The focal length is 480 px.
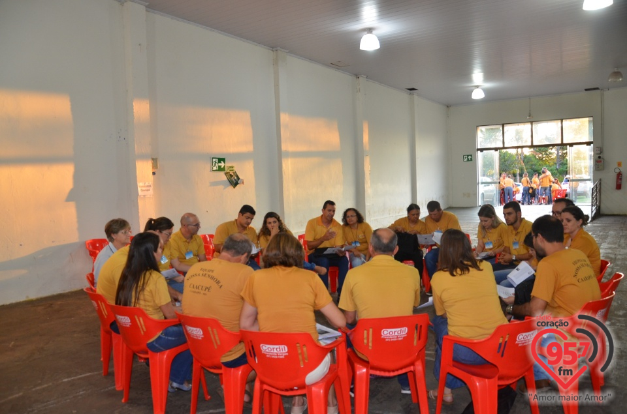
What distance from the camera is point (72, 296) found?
581cm

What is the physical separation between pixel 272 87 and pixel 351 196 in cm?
357

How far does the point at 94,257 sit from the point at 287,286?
165 inches

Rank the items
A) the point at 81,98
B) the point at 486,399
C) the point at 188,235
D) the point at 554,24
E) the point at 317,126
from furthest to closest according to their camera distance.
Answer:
1. the point at 317,126
2. the point at 554,24
3. the point at 81,98
4. the point at 188,235
5. the point at 486,399

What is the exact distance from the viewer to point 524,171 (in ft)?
63.2

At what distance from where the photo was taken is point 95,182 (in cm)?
617

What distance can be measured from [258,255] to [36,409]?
260 centimetres

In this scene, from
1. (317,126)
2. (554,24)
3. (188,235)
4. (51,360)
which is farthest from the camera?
(317,126)

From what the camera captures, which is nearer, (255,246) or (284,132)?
(255,246)

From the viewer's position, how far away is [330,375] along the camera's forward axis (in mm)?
2512

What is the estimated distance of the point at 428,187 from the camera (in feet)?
51.0

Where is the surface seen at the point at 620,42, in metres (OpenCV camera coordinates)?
(5.93, -3.18, 9.17)

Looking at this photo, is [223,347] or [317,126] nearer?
[223,347]

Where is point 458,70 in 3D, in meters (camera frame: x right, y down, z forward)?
(3.47, -3.26, 11.34)

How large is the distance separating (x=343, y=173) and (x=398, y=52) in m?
2.96

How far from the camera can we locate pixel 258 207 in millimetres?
8641

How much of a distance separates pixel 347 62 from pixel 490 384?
28.7 feet

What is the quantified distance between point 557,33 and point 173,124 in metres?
6.85

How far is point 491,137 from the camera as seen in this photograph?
16406 mm

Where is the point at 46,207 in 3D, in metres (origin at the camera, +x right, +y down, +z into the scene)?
(-3.22, 0.00, 5.71)

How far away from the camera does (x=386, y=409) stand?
9.78 feet

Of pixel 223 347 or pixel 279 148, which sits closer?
pixel 223 347

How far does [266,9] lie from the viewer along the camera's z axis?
6867mm
